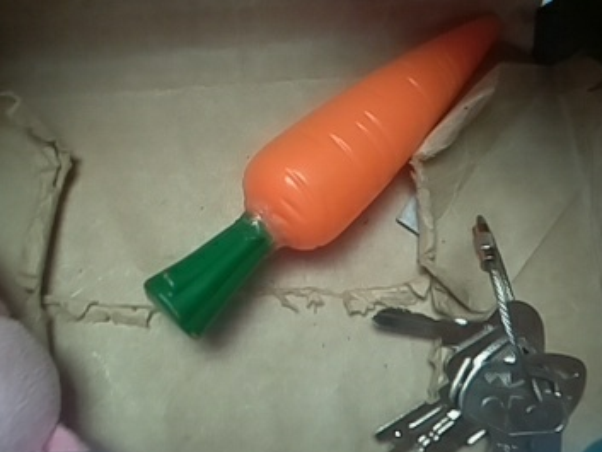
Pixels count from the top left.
Question: How far away does the surface at (590, 410) sit from the point where this was shot?
Answer: Depth: 0.149 m.

Question: What's the camera's distance to the orange carrot at (336, 183)? (Use "N/A" if it's out of view.)
Answer: Its depth is about 0.135 m.

Question: depth from camera for the surface at (481, 24)
Answer: 0.167 m, roughly.

Question: Where in the image do you see the silver keys, and how far from the camera (in m)? (Use "N/A" if it's out of view.)
Answer: (488, 398), 0.141 m

